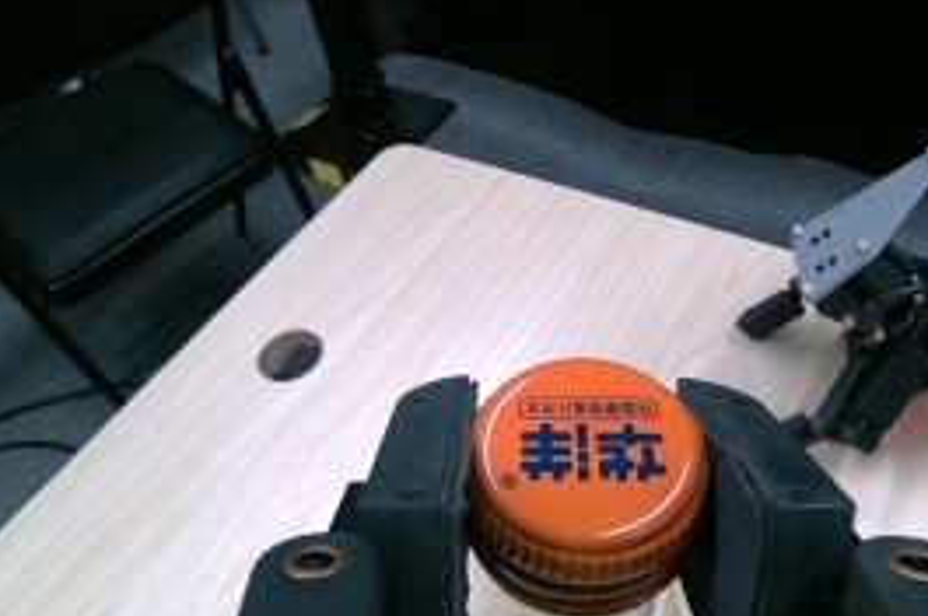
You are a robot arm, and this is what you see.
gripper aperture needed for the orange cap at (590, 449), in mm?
Somewhere near 26 mm.
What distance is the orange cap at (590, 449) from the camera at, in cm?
I'd say 9.0 cm.
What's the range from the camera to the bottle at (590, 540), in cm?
Estimated at 8.1 cm.
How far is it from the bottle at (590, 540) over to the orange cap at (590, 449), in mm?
Approximately 13 mm.
